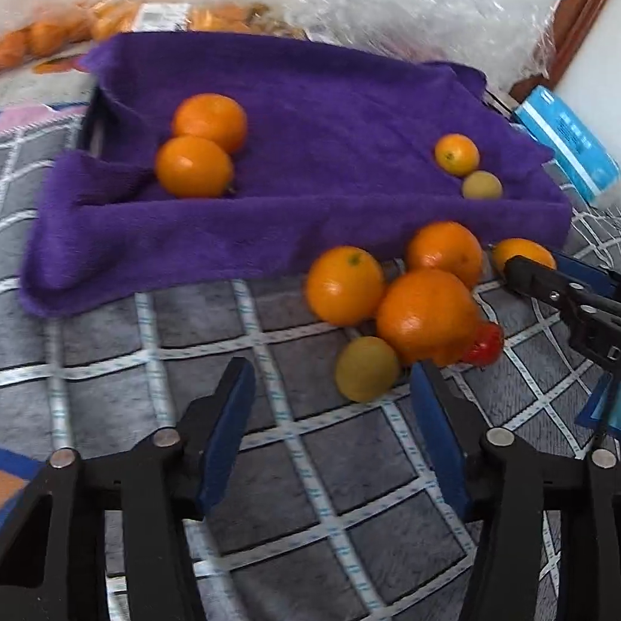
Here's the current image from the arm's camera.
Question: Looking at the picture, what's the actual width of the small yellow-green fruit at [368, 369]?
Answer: roughly 26 millimetres

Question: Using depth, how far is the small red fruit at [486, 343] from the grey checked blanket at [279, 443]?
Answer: roughly 101 millimetres

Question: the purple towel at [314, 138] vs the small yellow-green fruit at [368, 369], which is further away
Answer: the purple towel

